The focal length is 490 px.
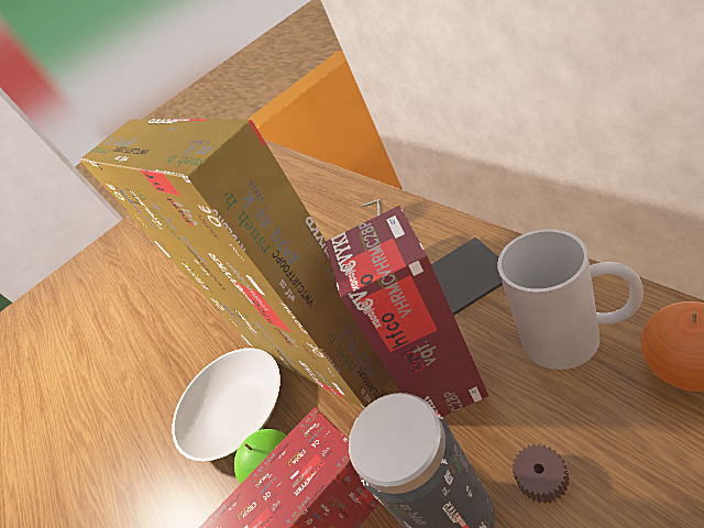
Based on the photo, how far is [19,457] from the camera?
0.68m

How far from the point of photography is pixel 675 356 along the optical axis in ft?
1.20

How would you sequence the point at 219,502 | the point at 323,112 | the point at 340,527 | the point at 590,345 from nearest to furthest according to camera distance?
the point at 340,527 → the point at 590,345 → the point at 219,502 → the point at 323,112

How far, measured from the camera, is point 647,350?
387mm

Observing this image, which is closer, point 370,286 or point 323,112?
point 370,286

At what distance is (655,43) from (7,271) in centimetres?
193.2

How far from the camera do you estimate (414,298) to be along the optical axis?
36.3cm

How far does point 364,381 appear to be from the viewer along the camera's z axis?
48.7 centimetres

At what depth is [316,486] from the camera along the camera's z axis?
38.4 cm

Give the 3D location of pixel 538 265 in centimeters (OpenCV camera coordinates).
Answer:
(17.1, 0.2, 45.2)

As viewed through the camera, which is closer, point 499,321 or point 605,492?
point 605,492

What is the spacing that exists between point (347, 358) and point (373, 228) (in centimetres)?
13.9

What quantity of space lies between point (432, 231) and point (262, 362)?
0.28 metres

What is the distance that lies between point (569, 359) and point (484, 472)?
12.4cm

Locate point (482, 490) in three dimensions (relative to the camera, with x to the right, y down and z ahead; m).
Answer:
(0.096, 0.166, 0.363)

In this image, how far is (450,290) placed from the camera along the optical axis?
1.847 ft

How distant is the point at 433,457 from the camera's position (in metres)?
0.29
